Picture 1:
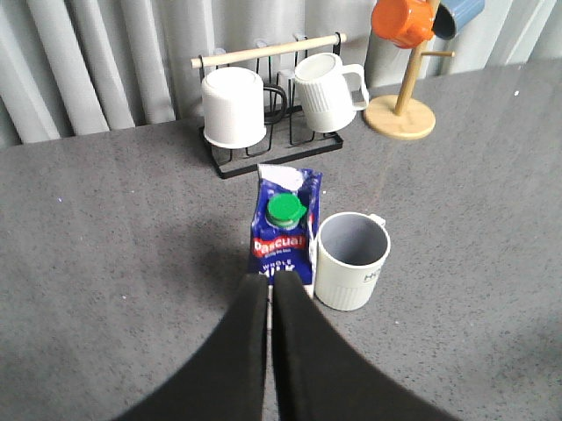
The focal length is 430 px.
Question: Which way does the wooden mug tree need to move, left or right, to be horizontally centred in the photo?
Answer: left

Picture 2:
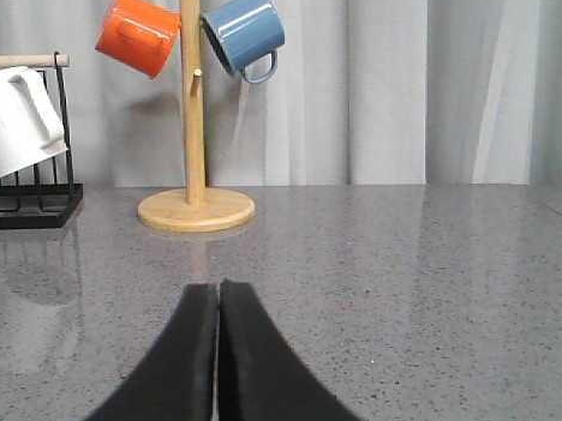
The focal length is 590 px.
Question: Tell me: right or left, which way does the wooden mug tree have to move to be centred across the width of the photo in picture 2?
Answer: right

